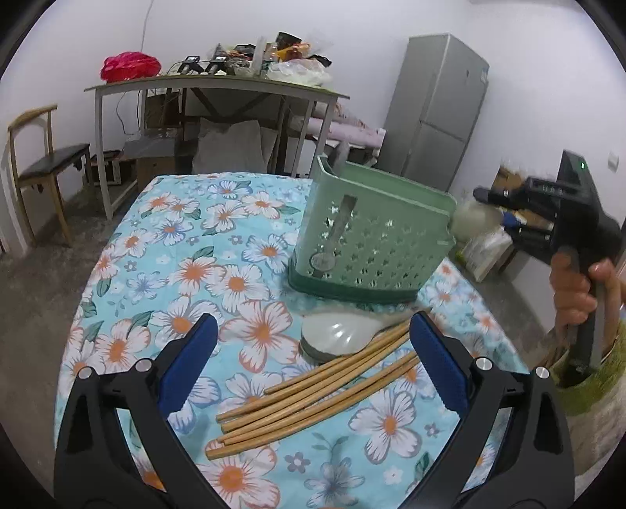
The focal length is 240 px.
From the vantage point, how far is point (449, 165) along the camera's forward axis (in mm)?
1911

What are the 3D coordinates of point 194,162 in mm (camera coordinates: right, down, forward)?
(-668, -480, 1155)

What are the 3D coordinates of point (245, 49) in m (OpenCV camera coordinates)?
(-0.546, -1.583, 1.362)

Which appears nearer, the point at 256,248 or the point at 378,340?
the point at 378,340

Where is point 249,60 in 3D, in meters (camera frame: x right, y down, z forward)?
(-0.362, -1.042, 0.986)

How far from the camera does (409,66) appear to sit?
64.57 inches

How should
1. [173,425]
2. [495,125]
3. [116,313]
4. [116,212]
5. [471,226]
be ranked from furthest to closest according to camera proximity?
[495,125] > [116,212] > [471,226] > [116,313] > [173,425]

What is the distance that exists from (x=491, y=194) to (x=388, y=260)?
0.14 metres

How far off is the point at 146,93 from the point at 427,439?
1849 millimetres

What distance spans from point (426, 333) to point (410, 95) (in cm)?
227.2

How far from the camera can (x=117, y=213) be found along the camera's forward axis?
994 mm

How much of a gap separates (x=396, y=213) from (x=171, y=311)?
22.4cm

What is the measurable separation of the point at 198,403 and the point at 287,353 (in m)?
0.09

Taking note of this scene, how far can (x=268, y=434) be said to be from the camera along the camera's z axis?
0.14 meters

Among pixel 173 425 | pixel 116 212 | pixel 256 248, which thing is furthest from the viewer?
pixel 116 212

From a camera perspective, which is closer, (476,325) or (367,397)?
(367,397)

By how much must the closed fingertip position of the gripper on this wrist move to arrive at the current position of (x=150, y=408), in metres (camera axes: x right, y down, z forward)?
(-0.044, 0.008, -0.088)

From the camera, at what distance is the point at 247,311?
0.715 ft

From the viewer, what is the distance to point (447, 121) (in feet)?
5.30

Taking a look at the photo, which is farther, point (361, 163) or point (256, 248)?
point (361, 163)

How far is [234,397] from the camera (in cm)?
15.5

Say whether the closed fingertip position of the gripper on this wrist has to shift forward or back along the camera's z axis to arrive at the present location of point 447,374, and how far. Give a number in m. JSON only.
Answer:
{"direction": "back", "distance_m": 0.061}

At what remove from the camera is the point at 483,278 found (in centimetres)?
130.2

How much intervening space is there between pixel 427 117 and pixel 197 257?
6.579 feet

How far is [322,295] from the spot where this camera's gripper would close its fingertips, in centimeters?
14.0

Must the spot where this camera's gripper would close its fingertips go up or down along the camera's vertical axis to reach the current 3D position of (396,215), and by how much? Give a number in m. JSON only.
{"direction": "up", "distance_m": 0.066}

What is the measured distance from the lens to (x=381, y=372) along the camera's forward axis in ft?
0.67
